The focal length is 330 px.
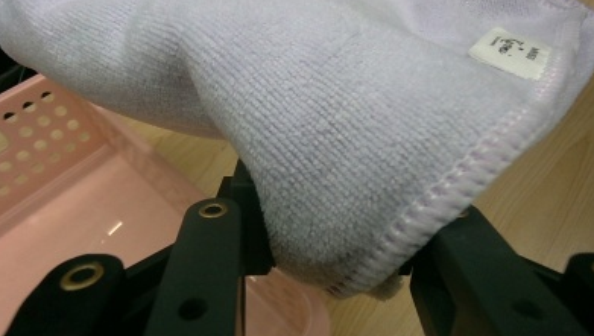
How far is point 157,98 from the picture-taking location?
98 millimetres

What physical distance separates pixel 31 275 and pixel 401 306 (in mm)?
267

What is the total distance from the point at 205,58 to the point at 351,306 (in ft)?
0.58

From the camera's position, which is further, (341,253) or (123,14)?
(123,14)

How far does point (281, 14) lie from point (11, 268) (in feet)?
0.97

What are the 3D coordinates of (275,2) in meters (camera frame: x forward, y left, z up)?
(0.087, 0.006, 0.044)

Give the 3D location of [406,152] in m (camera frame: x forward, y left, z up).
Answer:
(0.067, -0.022, 0.003)

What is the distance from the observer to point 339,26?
8.1 cm

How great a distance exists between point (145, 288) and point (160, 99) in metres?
0.06

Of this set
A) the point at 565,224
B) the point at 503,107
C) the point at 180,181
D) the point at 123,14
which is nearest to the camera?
the point at 503,107

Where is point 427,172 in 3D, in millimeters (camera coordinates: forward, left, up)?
(66, -26, -1)

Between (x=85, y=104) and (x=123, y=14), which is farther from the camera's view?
(x=85, y=104)

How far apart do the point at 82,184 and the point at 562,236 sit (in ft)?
1.24

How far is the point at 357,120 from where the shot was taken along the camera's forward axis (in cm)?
7.1

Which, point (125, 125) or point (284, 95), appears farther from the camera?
point (125, 125)

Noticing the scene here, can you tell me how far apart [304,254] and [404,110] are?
3.9 centimetres

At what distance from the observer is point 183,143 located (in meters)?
0.31

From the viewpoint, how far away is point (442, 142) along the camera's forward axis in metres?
0.07

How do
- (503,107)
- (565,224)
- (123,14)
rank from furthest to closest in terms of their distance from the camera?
(565,224) > (123,14) > (503,107)

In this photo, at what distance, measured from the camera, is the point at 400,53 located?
0.08 m

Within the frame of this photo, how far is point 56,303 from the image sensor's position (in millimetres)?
51

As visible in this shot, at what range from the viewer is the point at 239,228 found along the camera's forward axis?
69mm

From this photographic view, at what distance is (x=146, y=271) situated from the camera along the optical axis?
67mm
